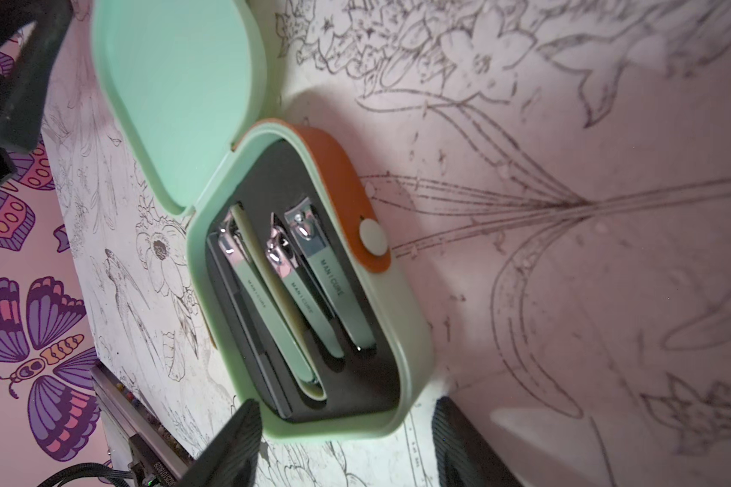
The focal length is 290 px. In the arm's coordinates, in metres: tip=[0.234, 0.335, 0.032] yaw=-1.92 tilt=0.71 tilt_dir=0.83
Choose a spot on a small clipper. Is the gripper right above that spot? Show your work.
Small clipper: pixel (306, 231)
Where the gripper would land: (365, 399)
Offset right in the image: about -0.025 m
Offset up in the image: about 0.054 m
Image right, in the arm's axes = (cos(yaw), sin(yaw)) = (cos(-1.92), sin(-1.92)) = (-0.342, -0.940)
Image up, in the arm's axes = (-sin(yaw), cos(yaw)) = (0.940, -0.342)
Move = offset right * image right + offset up * image up = -0.025 * (-0.342, -0.940) + 0.054 * (0.940, -0.342) = (0.059, 0.005) m
Target = tip + move = (0.234, 0.335) + (0.059, 0.005) = (0.293, 0.340) m
Distance to move = sqrt(0.059^2 + 0.005^2) = 0.059 m
Lined up (within 0.02 m)? 0.059 >= 0.02, so no
